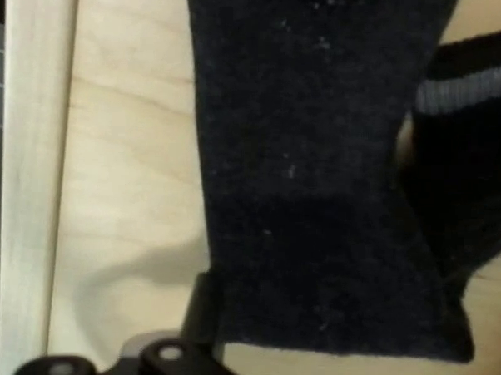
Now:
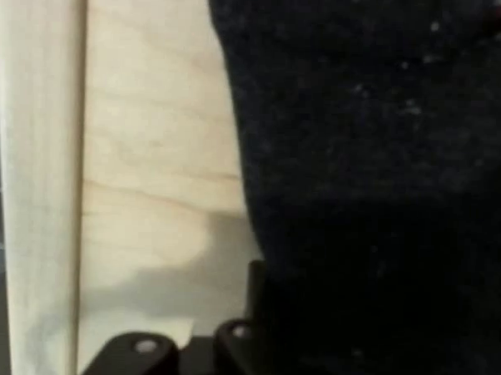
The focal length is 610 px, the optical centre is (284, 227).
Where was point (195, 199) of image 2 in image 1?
[160, 98]
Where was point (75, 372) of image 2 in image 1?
[54, 247]
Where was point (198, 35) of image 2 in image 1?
out of view
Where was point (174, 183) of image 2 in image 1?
[146, 84]
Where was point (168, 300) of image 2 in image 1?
[136, 187]
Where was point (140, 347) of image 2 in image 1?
on the gripper
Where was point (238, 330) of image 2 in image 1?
on the gripper
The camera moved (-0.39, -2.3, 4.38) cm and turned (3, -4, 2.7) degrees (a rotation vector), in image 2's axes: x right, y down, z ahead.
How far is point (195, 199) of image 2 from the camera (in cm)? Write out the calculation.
Match in image 1: (160, 98)
Lens distortion: small
With the camera's turn undone = (160, 98) rotated by (-3, 4, -2.7) degrees = (200, 137)
Disparity in y = 137 - 199 = -62 px
Pixels from centre = 137 - 227 = -90 px
Depth = (focal length × move down - pixels from centre × move ahead) / disparity = (610 × (-2.3) - (-90) × 4.38) / (-62) = (-1403 - (-394.2)) / (-62) = -1008.8 / (-62) = 16.3 cm
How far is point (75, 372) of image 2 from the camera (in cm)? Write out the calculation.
Match in image 1: (54, 247)
Lens distortion: small
With the camera's turn undone = (54, 247) rotated by (-3, 4, -2.7) degrees = (103, 288)
Disparity in y = 288 - 372 = -84 px
Pixels from centre = 288 - 227 = 61 px
Depth = (focal length × move down - pixels from centre × move ahead) / disparity = (610 × (-2.3) - 61 × 4.38) / (-84) = (-1403 - 267.18) / (-84) = -1670.18 / (-84) = 19.9 cm
